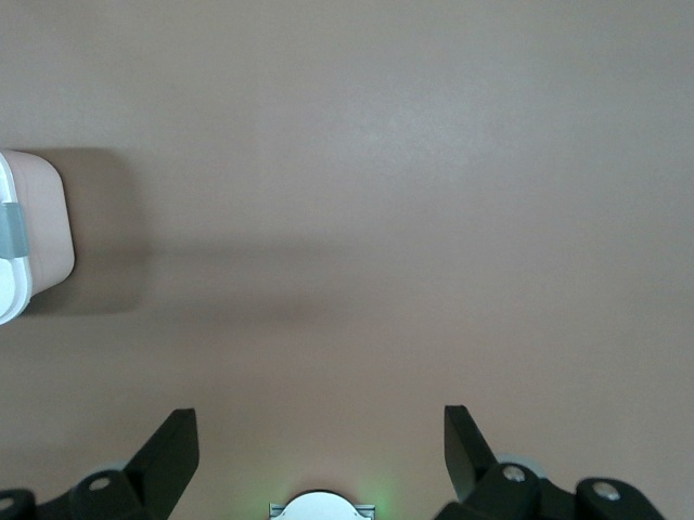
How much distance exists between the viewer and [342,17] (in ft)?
1.92

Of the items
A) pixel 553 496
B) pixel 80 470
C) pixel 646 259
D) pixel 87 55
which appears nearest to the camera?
pixel 553 496

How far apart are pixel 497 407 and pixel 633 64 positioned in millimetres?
564

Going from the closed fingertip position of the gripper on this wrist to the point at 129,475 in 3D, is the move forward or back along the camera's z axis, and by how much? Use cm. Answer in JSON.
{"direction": "back", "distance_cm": 5.1}

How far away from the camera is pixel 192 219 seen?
0.64 metres

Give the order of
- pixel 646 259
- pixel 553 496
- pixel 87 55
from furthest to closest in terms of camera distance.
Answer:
pixel 646 259, pixel 87 55, pixel 553 496

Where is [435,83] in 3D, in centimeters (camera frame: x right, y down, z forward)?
(12.4, -25.7, 60.4)

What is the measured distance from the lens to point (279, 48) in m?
0.59

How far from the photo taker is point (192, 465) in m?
0.15

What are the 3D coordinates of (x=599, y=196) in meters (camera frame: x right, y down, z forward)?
(0.380, -0.099, 0.634)

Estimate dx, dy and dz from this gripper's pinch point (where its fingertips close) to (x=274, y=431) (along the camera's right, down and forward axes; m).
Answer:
(-0.116, 0.230, 0.547)

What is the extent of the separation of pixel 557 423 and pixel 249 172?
65.3cm

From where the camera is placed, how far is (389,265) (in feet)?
2.15

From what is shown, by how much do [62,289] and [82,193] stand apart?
0.16 m

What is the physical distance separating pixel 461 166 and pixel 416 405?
0.40 metres

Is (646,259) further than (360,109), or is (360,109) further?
(646,259)

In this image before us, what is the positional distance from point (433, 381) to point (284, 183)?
0.40 meters

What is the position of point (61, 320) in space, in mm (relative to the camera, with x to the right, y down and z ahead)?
(-466, 95, 672)

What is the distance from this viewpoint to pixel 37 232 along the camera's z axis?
1.767 feet

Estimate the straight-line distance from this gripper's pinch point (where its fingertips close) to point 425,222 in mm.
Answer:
509

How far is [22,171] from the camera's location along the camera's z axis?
0.52 m

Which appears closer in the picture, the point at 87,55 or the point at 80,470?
the point at 87,55

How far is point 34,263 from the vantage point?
1.747ft

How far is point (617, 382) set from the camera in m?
0.69

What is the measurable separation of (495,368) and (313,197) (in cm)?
40.5

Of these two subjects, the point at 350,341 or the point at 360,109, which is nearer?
the point at 360,109

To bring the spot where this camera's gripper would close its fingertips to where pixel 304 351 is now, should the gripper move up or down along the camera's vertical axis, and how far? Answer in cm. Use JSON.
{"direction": "down", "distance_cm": 8.6}
